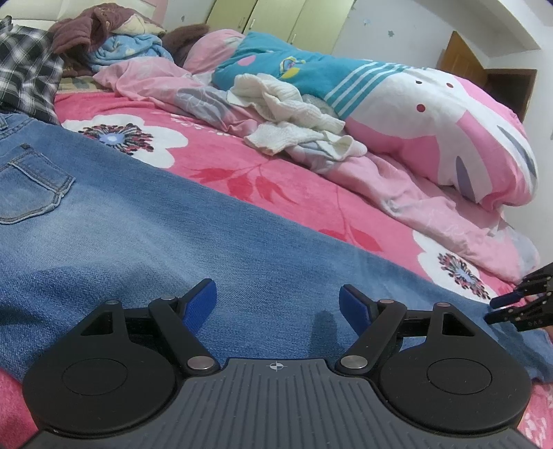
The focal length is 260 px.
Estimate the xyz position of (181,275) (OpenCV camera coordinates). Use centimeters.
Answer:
(-5.6, 2.8, 14.2)

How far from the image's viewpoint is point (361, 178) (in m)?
0.459

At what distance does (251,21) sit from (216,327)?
2.114 m

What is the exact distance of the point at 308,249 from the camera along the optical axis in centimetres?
21.5

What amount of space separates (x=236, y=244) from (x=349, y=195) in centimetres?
31.5

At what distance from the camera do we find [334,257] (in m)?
0.220

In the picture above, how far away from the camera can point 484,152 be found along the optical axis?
0.469 meters

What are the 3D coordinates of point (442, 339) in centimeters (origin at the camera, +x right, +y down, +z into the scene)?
(5.1, 3.4, 6.2)

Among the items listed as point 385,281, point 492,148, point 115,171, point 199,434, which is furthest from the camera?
point 492,148

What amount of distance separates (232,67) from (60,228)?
765 mm

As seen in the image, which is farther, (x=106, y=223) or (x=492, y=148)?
(x=492, y=148)

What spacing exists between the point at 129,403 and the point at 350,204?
1.368 feet

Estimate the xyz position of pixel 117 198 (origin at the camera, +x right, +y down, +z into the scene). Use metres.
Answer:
(-0.124, -0.023, 0.173)

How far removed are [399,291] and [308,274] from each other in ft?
0.318

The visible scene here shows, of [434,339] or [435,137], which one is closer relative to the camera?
[434,339]

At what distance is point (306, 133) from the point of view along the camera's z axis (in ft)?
1.672

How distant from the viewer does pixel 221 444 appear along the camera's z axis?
0.034 meters

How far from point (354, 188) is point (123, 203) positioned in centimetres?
40.1

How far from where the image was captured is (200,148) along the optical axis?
0.386m

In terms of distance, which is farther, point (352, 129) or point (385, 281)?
point (352, 129)

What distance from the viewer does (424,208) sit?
0.461m

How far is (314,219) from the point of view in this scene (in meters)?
0.320

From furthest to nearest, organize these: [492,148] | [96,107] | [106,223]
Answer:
[492,148] → [96,107] → [106,223]
